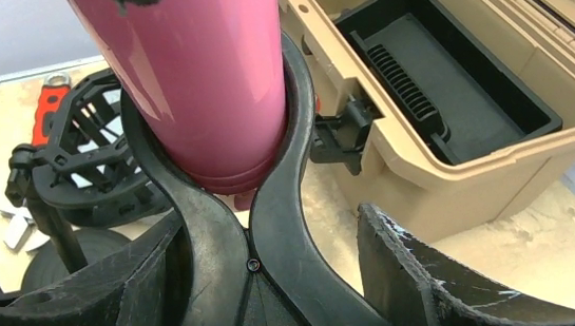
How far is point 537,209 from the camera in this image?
537 mm

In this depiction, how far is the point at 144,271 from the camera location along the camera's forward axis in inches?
3.51

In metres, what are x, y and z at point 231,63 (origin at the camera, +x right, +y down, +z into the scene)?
(-0.010, -0.018, 0.081)

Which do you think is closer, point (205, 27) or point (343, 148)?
point (205, 27)

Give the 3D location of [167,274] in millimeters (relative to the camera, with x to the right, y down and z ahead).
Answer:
(-27, 25, 102)

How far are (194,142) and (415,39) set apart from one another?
1.799 feet

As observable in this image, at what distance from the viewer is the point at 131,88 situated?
86 mm

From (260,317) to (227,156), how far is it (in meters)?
0.038

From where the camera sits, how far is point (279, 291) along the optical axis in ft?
0.352

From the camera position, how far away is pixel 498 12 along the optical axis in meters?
0.496

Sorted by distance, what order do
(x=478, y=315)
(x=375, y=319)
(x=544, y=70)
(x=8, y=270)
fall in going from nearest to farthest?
(x=478, y=315) < (x=375, y=319) < (x=8, y=270) < (x=544, y=70)

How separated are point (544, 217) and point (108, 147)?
49.5 centimetres

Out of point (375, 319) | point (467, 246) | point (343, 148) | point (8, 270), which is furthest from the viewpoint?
point (467, 246)

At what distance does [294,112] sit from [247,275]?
0.042 metres

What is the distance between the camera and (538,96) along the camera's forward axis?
1.512 feet

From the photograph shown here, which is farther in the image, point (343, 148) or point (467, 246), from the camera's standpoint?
point (467, 246)

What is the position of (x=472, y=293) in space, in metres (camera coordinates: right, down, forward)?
(0.032, 0.023, 0.080)

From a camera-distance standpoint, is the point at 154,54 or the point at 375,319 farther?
the point at 375,319

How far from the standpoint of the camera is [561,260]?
1.632ft

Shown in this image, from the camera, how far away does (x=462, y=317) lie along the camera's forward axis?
0.069m

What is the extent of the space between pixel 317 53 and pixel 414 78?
198 mm

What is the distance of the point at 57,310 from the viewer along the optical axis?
0.064 metres

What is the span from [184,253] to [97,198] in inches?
5.81
